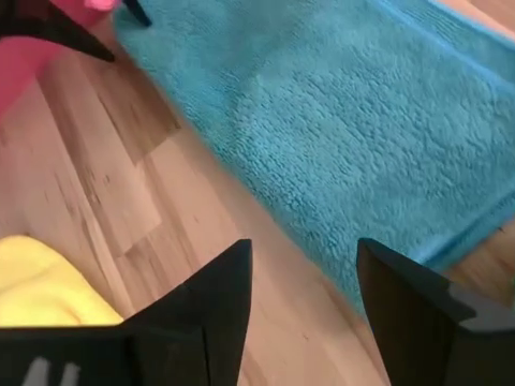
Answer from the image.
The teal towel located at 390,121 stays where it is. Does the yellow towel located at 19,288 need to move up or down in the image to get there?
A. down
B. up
B.
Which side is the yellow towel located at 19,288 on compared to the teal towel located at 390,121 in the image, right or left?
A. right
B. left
B.
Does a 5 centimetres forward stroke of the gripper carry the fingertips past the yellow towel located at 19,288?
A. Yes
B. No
B.
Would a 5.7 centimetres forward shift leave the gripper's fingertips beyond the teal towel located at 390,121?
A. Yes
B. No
B.
